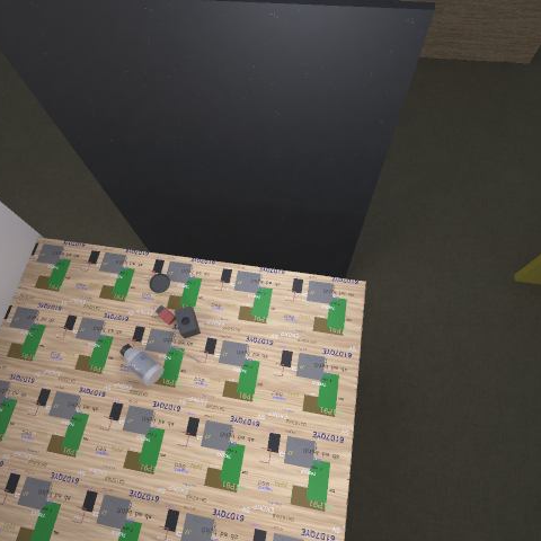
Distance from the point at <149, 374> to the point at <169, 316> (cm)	16 centimeters
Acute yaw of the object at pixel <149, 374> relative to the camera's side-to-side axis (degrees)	39°
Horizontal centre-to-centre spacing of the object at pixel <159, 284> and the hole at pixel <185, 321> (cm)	15 centimeters
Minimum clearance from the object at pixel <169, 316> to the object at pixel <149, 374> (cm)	9 centimeters
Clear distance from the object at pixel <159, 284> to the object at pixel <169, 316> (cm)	4 centimeters
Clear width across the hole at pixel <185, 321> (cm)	2 centimeters
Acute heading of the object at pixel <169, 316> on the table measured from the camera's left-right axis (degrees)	41°
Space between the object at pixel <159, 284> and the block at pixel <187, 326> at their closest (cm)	8 centimeters
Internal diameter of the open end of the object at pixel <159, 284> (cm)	5 centimeters
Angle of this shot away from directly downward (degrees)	23°
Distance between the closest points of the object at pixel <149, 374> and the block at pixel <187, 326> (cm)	9 centimeters
